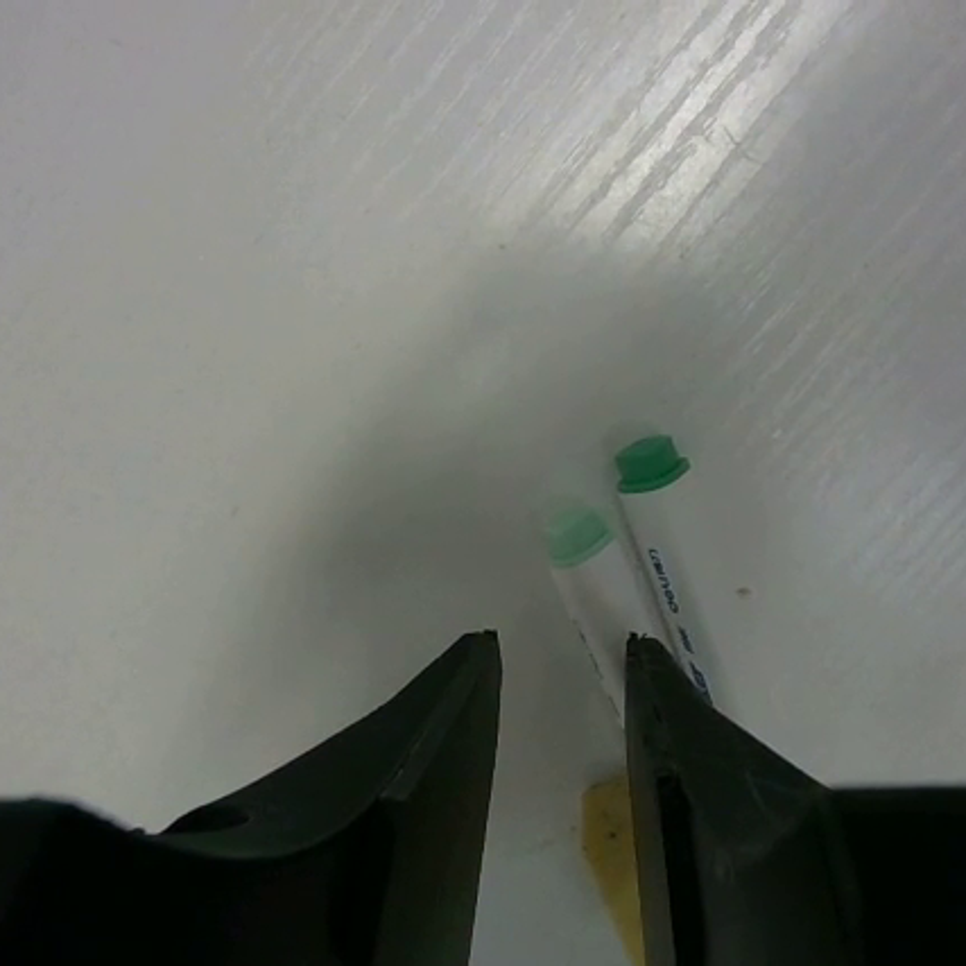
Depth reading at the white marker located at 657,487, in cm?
~15.0 centimetres
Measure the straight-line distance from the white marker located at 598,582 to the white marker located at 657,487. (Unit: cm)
~2.1 centimetres
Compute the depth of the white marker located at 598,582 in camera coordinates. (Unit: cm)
~15.9 centimetres
